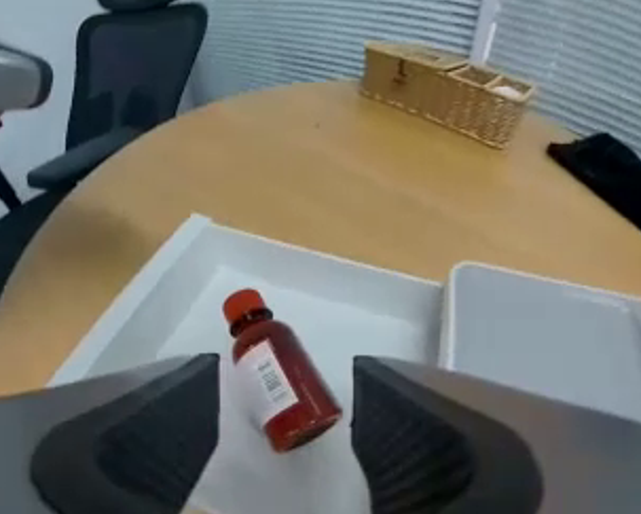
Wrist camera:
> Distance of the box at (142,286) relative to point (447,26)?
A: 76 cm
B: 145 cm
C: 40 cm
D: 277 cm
A
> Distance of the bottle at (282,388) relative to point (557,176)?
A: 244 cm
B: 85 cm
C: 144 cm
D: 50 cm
D
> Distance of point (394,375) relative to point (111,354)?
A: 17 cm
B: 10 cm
A
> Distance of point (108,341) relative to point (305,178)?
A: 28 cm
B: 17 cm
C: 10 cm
A
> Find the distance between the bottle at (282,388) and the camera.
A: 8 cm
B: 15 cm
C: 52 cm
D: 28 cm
B
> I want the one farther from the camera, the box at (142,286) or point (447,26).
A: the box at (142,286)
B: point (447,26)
B
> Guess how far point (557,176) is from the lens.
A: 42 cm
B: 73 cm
A
